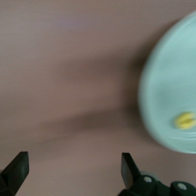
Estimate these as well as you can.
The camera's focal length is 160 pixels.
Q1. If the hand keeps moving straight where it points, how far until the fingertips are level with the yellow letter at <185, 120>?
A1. Looks like 6.9 cm.

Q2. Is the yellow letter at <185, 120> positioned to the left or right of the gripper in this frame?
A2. Easy: right.

